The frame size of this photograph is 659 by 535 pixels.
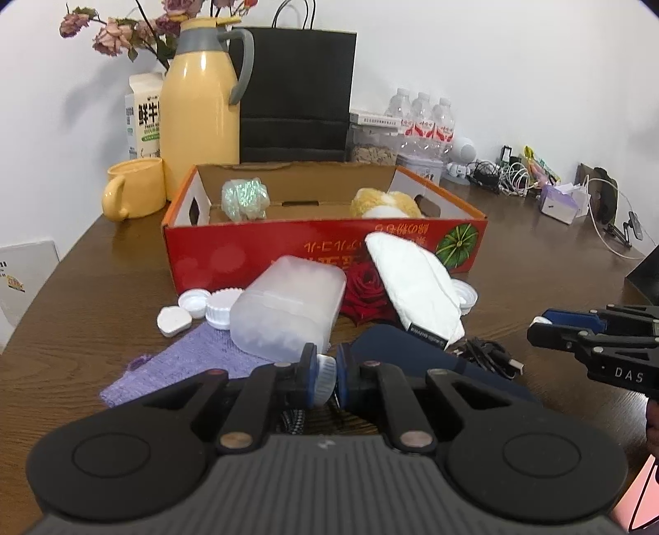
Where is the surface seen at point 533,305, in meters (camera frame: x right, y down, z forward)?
(0.239, 0.036, 0.299)

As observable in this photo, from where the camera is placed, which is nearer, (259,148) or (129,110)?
(129,110)

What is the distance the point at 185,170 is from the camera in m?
0.428

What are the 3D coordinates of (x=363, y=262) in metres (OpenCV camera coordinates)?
(0.030, -0.011, 0.260)

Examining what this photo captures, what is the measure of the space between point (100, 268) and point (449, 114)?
2.712 feet

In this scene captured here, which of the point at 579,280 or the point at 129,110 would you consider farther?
the point at 129,110

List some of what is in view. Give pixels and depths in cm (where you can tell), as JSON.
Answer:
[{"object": "white ribbed bottle cap", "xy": [325, 377]}, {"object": "shimmery ball", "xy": [245, 200], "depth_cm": 36.7}, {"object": "frosted plastic container", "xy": [288, 309], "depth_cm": 19.3}, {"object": "white folded cloth", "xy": [416, 284], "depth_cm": 24.7}, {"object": "red cardboard box", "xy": [264, 251], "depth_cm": 25.3}, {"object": "black cable", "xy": [490, 356]}]

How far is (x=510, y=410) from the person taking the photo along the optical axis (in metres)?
0.063

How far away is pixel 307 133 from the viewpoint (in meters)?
0.583

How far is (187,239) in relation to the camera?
0.227 m

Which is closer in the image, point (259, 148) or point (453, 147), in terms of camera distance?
point (259, 148)

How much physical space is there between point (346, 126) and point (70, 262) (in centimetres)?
55.5

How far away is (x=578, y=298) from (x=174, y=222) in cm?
49.6

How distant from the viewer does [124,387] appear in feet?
0.461

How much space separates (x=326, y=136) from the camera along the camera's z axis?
0.593 meters

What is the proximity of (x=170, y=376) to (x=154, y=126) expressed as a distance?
491mm

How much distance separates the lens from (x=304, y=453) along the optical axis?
5.5 cm

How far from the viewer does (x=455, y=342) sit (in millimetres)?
241
